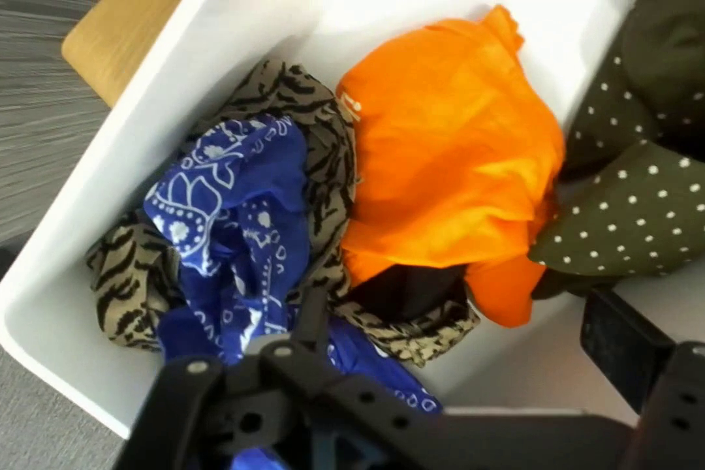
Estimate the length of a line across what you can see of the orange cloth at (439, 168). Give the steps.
True size: about 11.9 cm
Opposite edges: (357, 171), (561, 164)
Size in the image = sqrt((561 - 357)^2 + (171 - 164)^2) = 204 px
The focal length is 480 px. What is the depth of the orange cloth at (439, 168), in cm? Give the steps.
Depth = focal length * true size / size in the image = 480 * 11.9 / 204 = 28.0 cm
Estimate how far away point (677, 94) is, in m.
0.250
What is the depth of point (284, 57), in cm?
29.6
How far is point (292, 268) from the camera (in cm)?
25.4
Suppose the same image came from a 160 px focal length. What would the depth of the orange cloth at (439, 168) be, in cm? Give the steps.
Depth = focal length * true size / size in the image = 160 * 11.9 / 204 = 9.3 cm
